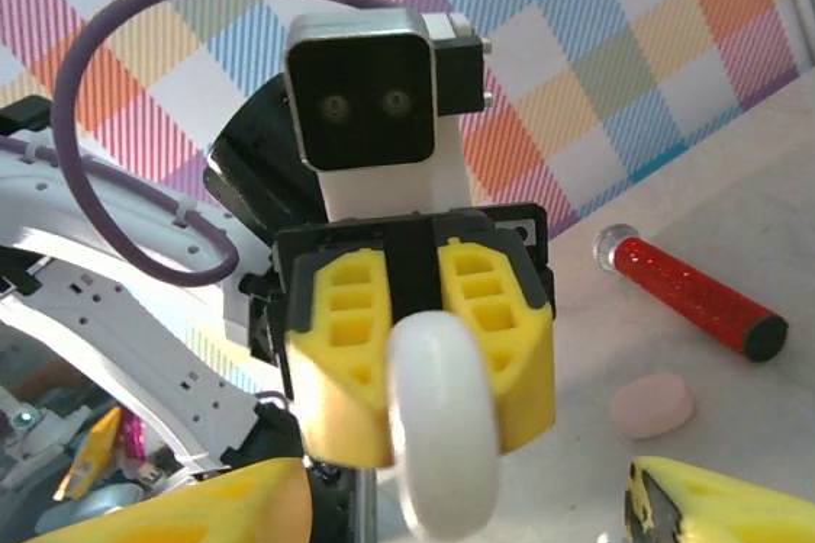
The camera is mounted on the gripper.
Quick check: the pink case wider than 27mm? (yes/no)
yes
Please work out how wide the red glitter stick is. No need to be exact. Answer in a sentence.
In reality, the red glitter stick is 39mm wide.
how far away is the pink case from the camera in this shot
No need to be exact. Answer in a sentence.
The pink case is at a depth of 413mm.
